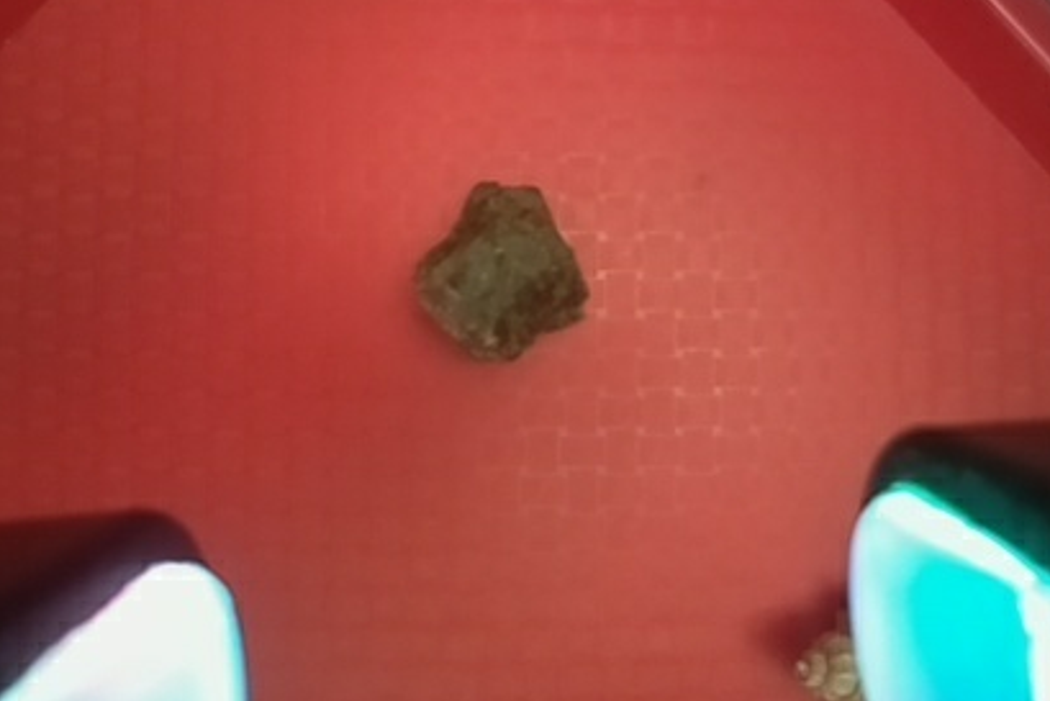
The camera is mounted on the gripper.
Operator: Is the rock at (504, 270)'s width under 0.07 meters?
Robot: Yes.
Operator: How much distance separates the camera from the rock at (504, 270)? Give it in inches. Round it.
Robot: I'd say 6 inches.
